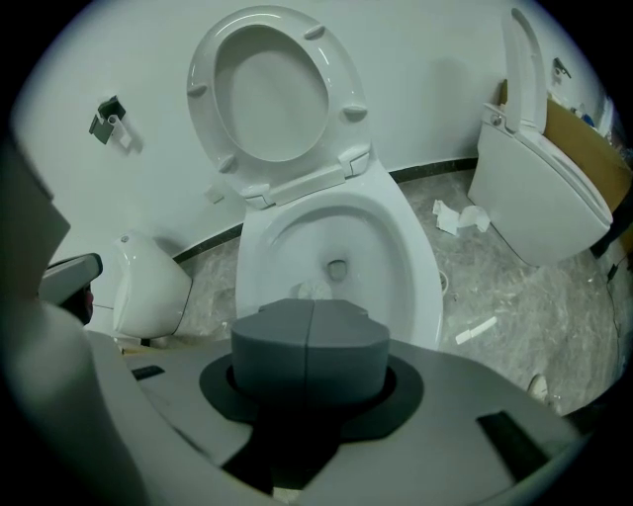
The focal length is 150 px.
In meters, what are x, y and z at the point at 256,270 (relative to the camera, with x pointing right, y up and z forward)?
(-0.117, -0.035, 0.287)

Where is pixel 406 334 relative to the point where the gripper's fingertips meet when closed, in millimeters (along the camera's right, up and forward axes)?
(129, -56, 59)

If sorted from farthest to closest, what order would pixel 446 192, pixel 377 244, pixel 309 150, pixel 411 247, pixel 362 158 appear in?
pixel 446 192, pixel 377 244, pixel 362 158, pixel 309 150, pixel 411 247

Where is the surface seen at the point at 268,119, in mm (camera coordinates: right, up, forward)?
(-102, 294, 255)

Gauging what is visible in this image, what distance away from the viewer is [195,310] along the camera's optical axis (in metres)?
0.781

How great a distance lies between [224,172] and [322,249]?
1.103 ft

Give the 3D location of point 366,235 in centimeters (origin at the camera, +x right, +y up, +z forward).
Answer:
(13.3, 4.4, 37.4)

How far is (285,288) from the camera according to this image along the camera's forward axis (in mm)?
367

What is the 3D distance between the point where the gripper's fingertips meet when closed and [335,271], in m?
0.400

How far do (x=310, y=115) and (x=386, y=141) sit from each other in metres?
0.537

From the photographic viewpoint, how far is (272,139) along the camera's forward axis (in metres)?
0.281

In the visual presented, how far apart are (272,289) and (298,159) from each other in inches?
11.00

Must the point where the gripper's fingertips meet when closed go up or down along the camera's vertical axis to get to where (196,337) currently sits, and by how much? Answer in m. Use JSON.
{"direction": "down", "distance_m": 0.453}

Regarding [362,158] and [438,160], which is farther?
[438,160]

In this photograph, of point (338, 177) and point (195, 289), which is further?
point (195, 289)

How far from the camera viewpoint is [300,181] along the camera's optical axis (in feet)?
1.020

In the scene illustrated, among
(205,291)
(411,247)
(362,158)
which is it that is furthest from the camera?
(205,291)

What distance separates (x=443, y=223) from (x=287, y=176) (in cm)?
70.4

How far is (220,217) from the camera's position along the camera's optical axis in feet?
2.753

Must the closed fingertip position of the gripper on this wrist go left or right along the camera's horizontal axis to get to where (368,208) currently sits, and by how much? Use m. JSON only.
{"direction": "right", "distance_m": 0.118}

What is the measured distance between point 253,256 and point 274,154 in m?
0.224

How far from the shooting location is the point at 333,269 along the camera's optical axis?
0.503 m

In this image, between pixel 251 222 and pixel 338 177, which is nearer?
pixel 338 177

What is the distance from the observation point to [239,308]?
9.21 inches

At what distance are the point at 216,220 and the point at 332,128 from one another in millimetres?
909

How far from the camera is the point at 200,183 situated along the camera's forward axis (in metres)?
0.621

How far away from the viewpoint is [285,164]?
0.281 m
